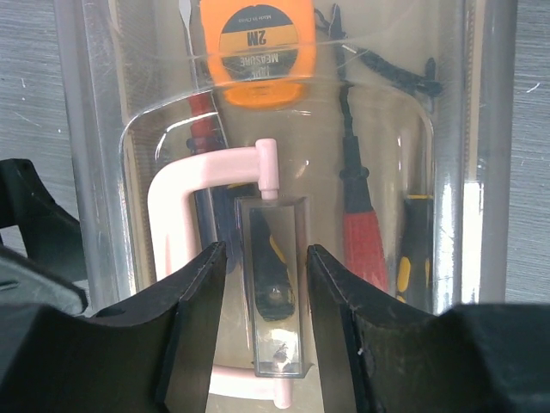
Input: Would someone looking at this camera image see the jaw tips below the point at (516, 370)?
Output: No.
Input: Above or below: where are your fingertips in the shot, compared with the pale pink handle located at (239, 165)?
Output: In the shot, the fingertips are below the pale pink handle located at (239, 165).
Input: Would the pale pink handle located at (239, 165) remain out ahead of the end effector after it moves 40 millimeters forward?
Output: No
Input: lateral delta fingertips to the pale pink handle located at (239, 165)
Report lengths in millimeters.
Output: Probably 11 millimeters to the left.
